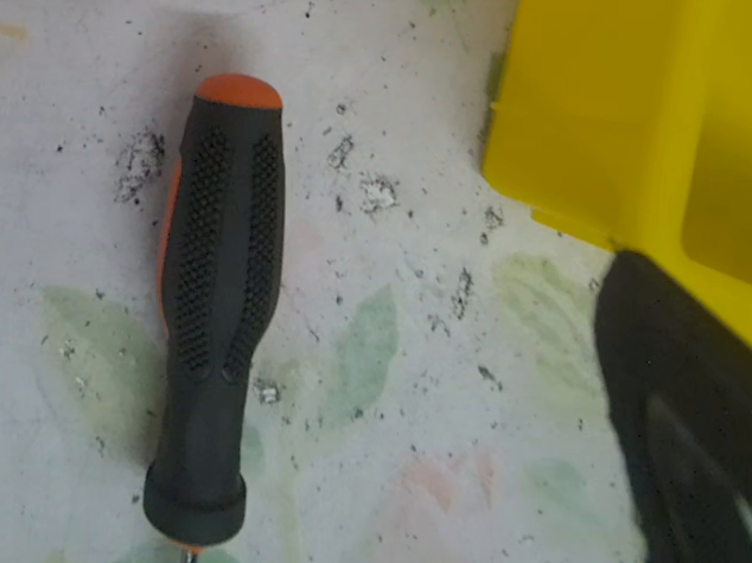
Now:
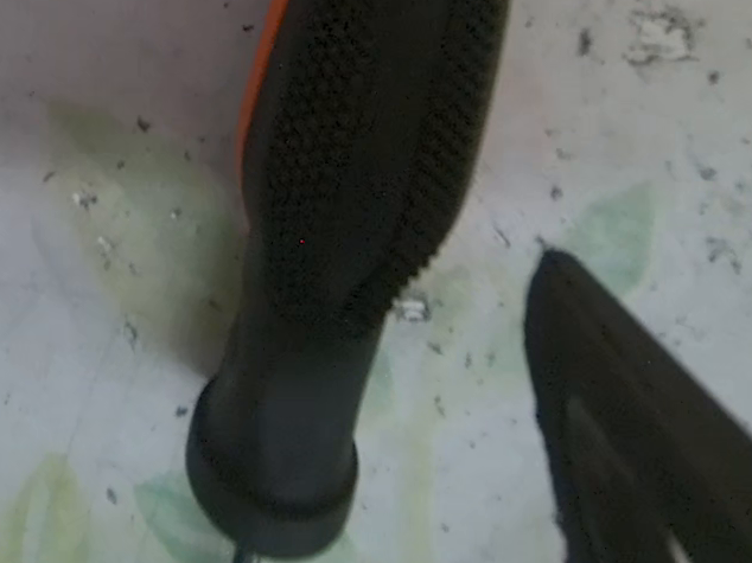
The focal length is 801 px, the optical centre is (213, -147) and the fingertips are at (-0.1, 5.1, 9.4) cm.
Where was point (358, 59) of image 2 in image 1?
[215, 217]
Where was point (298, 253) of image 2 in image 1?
[194, 334]
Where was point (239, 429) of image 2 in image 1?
[173, 464]
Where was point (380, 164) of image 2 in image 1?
[232, 270]
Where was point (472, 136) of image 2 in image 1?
[277, 253]
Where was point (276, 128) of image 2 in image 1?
[178, 263]
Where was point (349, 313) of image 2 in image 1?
[227, 368]
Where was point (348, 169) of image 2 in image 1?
[217, 279]
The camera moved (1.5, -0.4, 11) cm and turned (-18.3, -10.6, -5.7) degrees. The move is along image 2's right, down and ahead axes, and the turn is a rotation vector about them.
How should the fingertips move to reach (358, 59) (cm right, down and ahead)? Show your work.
In image 1: (215, 217)
Lens distortion: small, but non-square pixels can throw off triangulation
Depth by eye ≈ 9.5 cm
Right of the camera = (x - centre x) * depth / focal length = (358 - 213) * 9.5 / 801 = 1.7 cm
Down from the camera = (y - centre y) * depth / focal length = (59 - (-147)) * 9.5 / 801 = 2.4 cm
From the fingertips = (right, down, depth) - fingertips = (1.7, 2.4, 9.5) - (-0.1, 5.1, 9.4) = (1.8, -2.7, 0.1) cm
Between the fingers? no
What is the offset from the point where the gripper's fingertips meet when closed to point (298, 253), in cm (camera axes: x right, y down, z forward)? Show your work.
In image 1: (194, 334)
Lens distortion: small, but non-square pixels can throw off triangulation
Depth by eye ≈ 10.1 cm
Right of the camera ≈ 1.1 cm
Down from the camera ≈ 4.7 cm
From the fingertips = (right, down, depth) - fingertips = (1.1, 4.7, 10.1) - (-0.1, 5.1, 9.4) = (1.2, -0.4, 0.7) cm
Between the fingers? maybe
